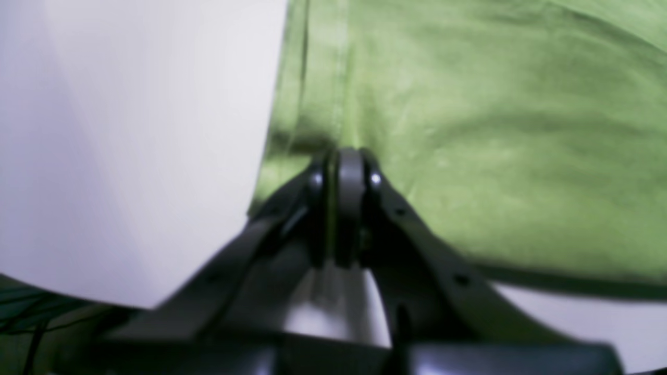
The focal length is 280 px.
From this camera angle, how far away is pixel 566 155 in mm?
143

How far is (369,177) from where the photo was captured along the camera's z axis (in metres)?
0.10

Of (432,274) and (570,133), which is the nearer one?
(432,274)

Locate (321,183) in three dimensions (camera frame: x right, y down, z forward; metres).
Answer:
(-0.006, -0.003, 0.097)

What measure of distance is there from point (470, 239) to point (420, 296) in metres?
0.08

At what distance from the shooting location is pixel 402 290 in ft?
0.25

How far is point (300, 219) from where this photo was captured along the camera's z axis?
0.09 m

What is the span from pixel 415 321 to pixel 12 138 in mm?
187

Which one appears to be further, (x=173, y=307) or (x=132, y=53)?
(x=132, y=53)

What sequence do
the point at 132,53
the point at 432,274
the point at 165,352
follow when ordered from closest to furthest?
1. the point at 165,352
2. the point at 432,274
3. the point at 132,53

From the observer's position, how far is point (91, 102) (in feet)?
0.42

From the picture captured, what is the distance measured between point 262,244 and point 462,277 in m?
0.05

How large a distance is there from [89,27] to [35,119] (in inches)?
1.92

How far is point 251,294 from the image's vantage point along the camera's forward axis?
64 millimetres

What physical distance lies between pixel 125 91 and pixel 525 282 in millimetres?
211

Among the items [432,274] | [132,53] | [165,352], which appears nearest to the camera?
[165,352]

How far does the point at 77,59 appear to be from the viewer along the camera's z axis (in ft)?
0.41

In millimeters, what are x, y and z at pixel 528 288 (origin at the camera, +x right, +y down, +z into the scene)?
(95, 49, 141)

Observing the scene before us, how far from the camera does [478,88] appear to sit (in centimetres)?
14.1

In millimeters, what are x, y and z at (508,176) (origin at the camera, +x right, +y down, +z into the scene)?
(83, -7, 139)

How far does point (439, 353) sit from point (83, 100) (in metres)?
0.17

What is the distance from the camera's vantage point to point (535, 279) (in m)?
0.14

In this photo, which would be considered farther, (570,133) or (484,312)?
(570,133)
